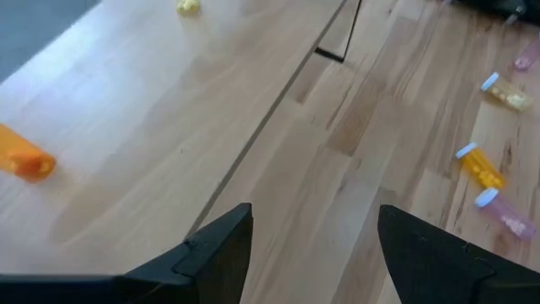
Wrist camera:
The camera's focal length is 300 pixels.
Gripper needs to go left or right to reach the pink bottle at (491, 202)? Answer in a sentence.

Compared with the jaws, the pink bottle at (491, 202) is off to the right.

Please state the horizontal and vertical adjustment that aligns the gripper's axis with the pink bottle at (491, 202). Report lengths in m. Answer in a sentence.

To center the pink bottle at (491, 202) on the tool axis, the gripper moves 0.224 m to the right and 0.104 m down.

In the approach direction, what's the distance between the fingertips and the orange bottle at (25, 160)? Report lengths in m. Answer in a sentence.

The orange bottle at (25, 160) lies ahead of the gripper tips, along the gripper axis, by 0.078 m.

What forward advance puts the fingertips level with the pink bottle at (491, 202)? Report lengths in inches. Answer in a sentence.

The pink bottle at (491, 202) lies ahead of the gripper tips, along the gripper axis, by 8.7 in.

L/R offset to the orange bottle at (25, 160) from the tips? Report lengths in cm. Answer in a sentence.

The side-to-side move that centers the gripper on the orange bottle at (25, 160) is 18.1 cm to the left.

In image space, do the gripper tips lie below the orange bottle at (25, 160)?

Yes.

